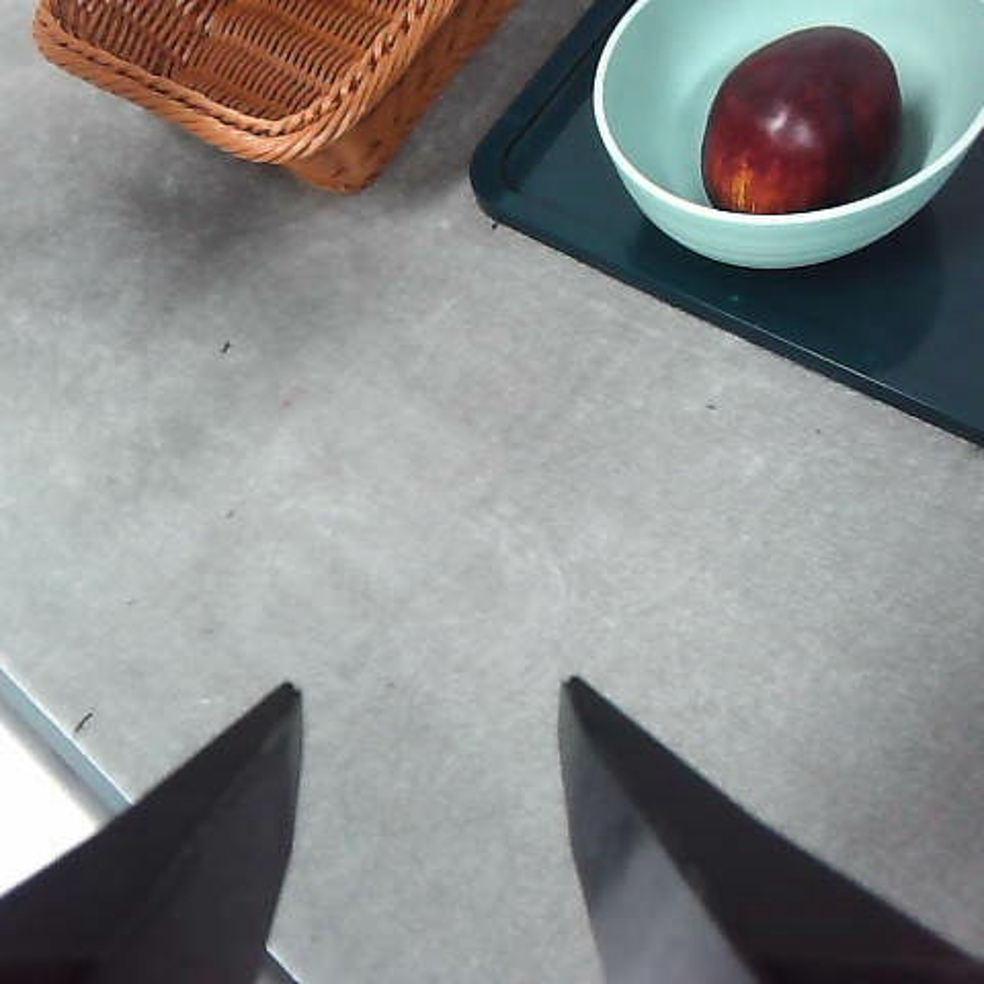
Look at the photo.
Could the gripper sweep through the whole right half of the photo and hit the dark maroon plum?
yes

Suppose a robot must pull the dark maroon plum, not push it, so it ends up further off-centre in the image. Which side of the dark maroon plum should the gripper hold, left or right?
right

